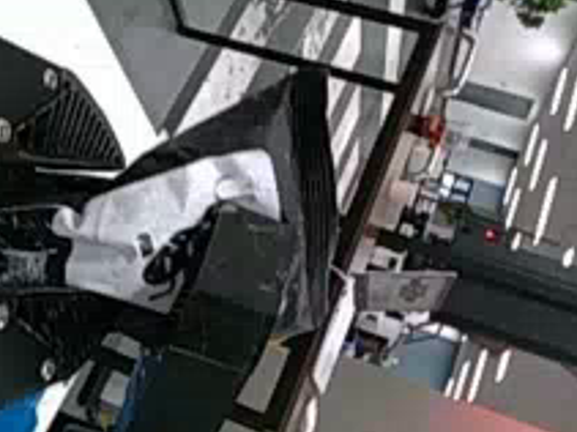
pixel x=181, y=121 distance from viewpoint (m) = 2.5
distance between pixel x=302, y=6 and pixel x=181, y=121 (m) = 1.3
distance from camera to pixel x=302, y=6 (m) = 3.4
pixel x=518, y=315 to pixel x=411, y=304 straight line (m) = 0.5
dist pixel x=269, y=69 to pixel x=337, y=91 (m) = 1.6
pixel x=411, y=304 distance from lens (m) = 1.5
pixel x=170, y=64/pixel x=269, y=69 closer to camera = pixel x=170, y=64
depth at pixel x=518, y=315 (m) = 1.8
